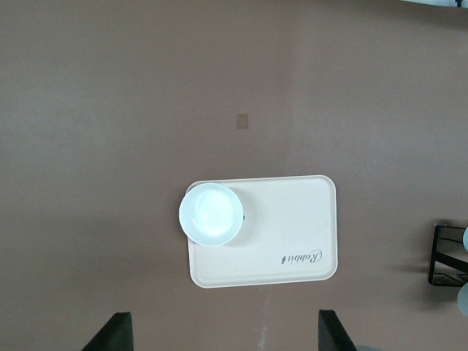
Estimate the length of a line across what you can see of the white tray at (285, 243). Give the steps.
True span ≈ 22.1 cm
Edges: (259, 178), (265, 284)
Span in the image = √((265 − 259)² + (284 − 178)²) = 106 px
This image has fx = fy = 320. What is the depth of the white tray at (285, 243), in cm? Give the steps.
Depth = focal length × true span ÷ span in the image = 320 × 22.1 ÷ 106 = 66.7 cm
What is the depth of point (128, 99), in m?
0.614
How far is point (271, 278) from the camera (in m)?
0.657
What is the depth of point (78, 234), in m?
0.630
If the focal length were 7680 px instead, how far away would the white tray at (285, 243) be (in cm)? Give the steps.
Depth = focal length × true span ÷ span in the image = 7680 × 22.1 ÷ 106 = 1601.2 cm
